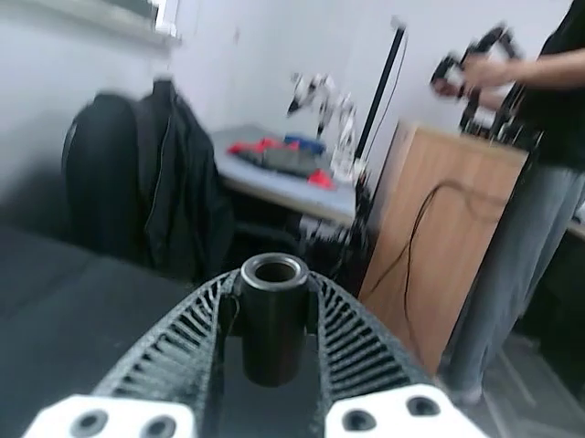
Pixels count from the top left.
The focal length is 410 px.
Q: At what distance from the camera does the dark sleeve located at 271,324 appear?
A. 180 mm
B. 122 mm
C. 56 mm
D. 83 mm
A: B. 122 mm
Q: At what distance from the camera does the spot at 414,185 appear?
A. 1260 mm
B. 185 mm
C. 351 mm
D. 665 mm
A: A. 1260 mm
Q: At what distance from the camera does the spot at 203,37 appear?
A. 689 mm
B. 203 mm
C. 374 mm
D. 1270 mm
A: D. 1270 mm
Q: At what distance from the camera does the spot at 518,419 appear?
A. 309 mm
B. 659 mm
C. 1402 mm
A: C. 1402 mm
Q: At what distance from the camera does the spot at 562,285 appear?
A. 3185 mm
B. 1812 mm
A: B. 1812 mm
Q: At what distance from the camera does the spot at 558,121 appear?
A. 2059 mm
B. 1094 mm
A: B. 1094 mm
